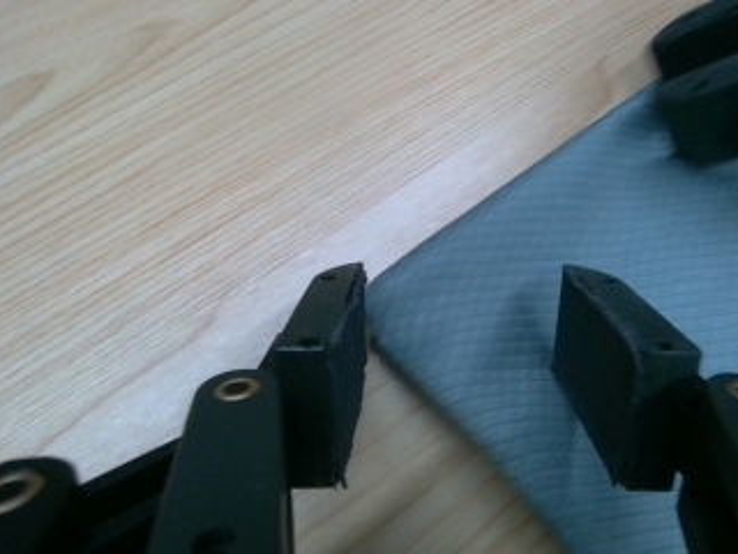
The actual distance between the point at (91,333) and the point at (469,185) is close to 96 mm.
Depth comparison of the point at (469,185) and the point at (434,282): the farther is the point at (469,185).
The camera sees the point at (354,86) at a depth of 147 mm.
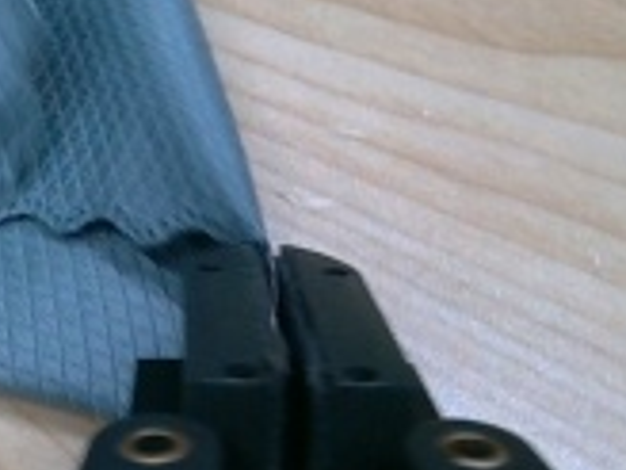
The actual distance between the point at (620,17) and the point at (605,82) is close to 17 mm.
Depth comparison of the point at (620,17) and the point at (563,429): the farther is the point at (620,17).
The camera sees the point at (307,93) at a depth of 144 mm.
